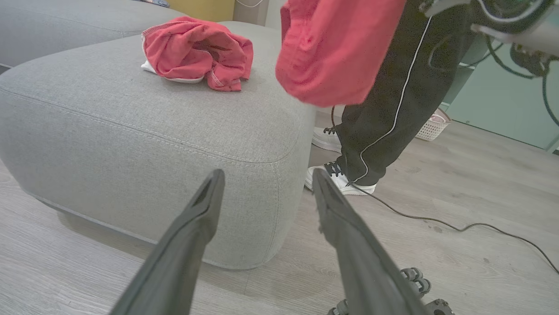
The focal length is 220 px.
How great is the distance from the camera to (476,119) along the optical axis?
5.980 ft

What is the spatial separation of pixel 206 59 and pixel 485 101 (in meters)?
2.26

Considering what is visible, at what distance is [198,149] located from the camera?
0.977 ft

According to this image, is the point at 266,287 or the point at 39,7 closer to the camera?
the point at 266,287

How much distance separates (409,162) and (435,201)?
249mm

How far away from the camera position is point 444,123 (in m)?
1.28

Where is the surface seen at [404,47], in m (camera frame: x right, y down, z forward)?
(0.287, -0.254, 0.504)

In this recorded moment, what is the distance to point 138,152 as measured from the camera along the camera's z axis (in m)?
0.30

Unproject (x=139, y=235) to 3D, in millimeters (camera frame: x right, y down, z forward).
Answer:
(-249, 139, 393)

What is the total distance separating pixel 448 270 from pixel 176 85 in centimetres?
84.5

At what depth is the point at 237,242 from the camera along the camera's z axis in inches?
14.02

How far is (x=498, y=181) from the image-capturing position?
1.15m

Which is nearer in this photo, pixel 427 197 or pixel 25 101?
pixel 25 101

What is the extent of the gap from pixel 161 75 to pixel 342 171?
0.62m

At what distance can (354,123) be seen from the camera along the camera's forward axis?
740 mm

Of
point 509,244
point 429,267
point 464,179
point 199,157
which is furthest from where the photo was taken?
point 464,179

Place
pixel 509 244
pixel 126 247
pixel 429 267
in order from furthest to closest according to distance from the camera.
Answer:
1. pixel 509 244
2. pixel 429 267
3. pixel 126 247

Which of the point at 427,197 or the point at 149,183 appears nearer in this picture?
the point at 149,183

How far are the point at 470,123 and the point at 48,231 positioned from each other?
8.453 ft

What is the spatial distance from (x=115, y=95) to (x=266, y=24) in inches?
54.38

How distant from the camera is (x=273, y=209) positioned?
1.118 feet

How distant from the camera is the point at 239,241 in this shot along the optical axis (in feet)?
1.17

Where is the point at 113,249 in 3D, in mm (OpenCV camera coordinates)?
(-368, 204, 484)
